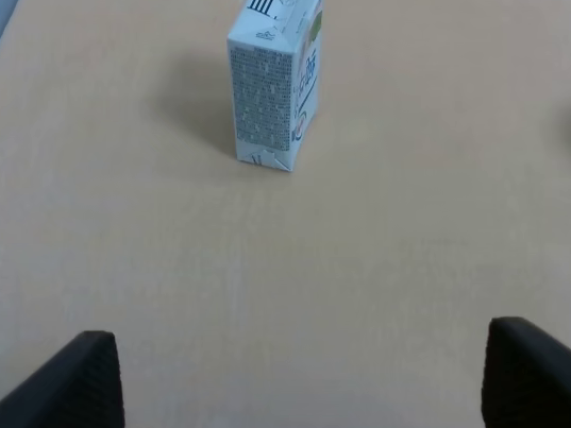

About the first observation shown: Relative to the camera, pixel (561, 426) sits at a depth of 0.091 m.
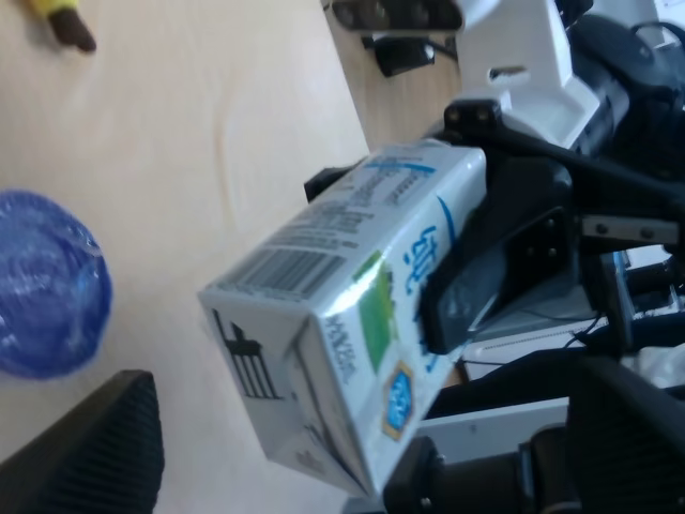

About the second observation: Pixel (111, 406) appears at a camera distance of 0.101 m.
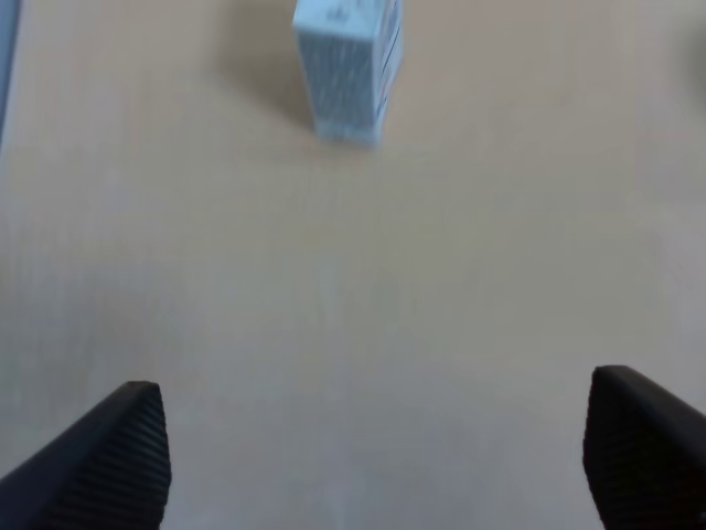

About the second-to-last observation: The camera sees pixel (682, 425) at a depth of 0.090 m.
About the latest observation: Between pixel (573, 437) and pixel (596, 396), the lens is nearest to pixel (596, 396).
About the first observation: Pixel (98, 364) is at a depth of 0.106 m.
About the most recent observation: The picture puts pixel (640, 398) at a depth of 0.102 m.
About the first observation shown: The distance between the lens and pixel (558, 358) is 0.099 m.
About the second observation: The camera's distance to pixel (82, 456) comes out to 0.090 m.
